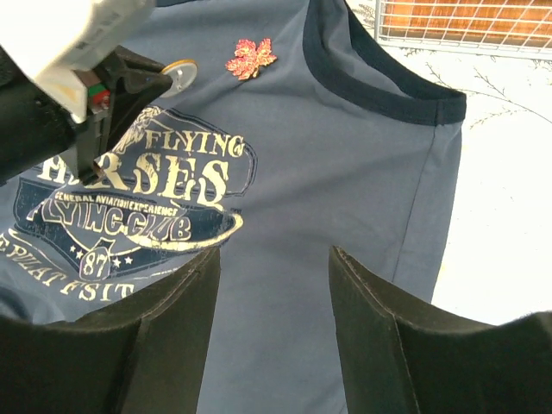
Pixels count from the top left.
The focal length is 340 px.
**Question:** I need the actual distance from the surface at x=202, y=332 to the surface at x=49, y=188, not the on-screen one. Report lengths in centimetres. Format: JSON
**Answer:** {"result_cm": 29.4}

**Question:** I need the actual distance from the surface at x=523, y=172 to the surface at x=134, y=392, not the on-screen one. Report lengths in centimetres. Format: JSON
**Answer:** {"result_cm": 27.1}

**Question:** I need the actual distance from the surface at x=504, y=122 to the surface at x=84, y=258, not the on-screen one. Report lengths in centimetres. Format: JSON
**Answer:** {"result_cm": 36.4}

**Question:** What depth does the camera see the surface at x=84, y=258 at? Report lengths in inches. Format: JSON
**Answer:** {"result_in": 12.2}

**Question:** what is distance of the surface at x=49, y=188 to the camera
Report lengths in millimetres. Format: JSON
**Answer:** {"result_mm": 326}

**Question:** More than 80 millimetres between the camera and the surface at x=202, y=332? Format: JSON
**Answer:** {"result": true}

